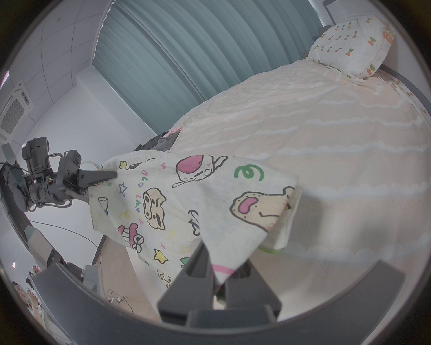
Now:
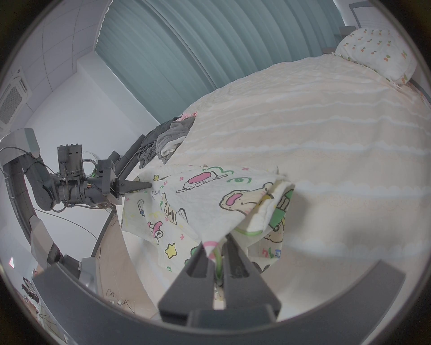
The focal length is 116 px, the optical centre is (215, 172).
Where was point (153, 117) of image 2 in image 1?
[150, 127]
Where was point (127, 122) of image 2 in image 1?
[125, 133]
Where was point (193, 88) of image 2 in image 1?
[184, 101]
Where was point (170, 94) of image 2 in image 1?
[164, 106]
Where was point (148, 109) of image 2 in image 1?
[145, 120]
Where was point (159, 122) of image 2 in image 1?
[153, 134]
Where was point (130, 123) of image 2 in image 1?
[128, 134]
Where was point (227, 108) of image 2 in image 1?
[200, 125]
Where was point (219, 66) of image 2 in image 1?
[206, 80]
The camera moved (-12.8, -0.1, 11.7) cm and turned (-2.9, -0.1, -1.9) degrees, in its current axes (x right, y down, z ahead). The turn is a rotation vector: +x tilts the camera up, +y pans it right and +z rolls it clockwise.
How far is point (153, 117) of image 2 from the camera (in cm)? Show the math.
In image 1: (150, 127)
Lens distortion: too large to triangulate
Depth by eye ~ 226.5 cm
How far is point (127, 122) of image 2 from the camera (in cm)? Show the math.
In image 1: (125, 133)
Lens distortion: too large to triangulate
Depth by eye ~ 190.4 cm
